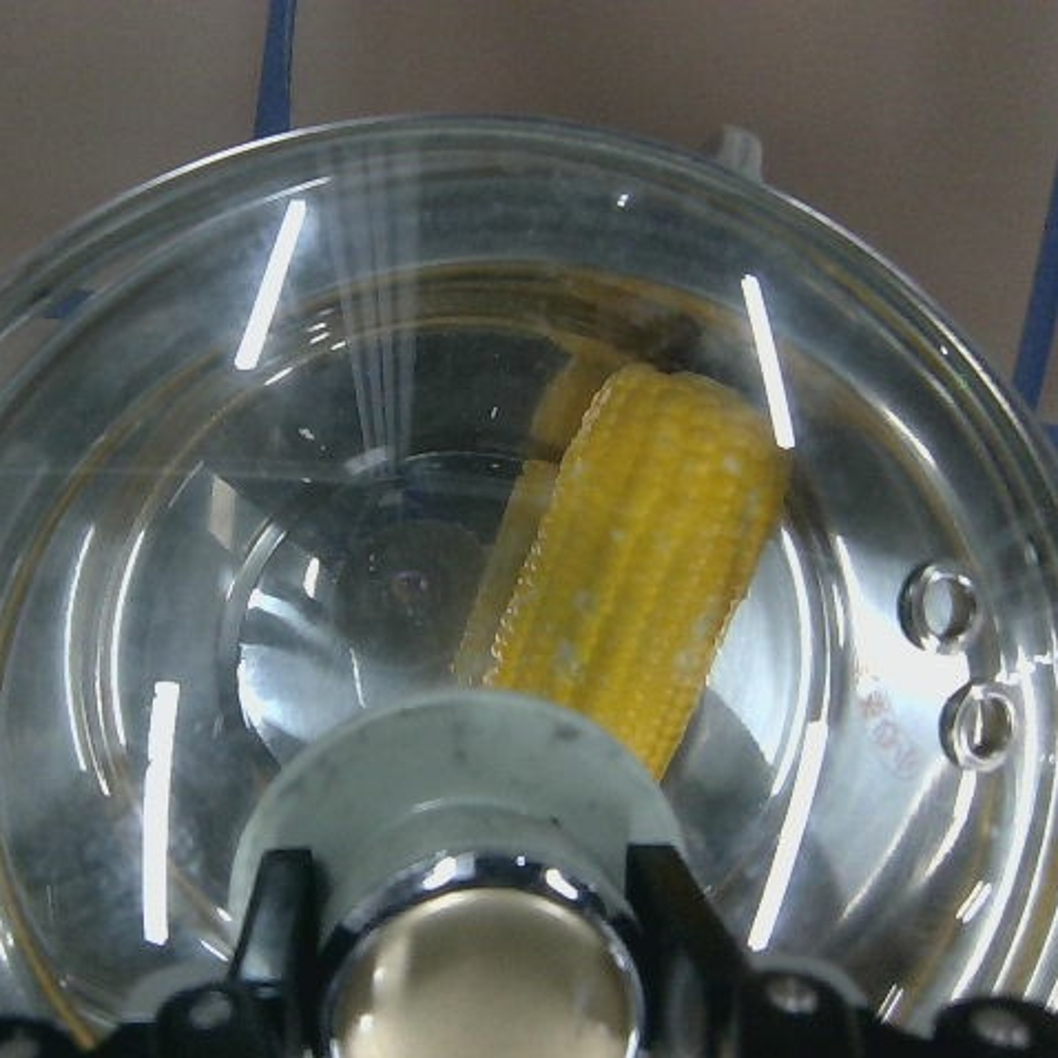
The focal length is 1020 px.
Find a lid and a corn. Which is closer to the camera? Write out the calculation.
Lid: pixel (231, 576), depth ≈ 25.5 cm
Corn: pixel (656, 552), depth ≈ 22.5 cm
Compare the depths: 22.5 < 25.5
Closer to the camera: corn
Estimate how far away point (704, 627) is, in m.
0.230
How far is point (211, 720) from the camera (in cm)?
26.5
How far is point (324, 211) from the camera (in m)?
0.196
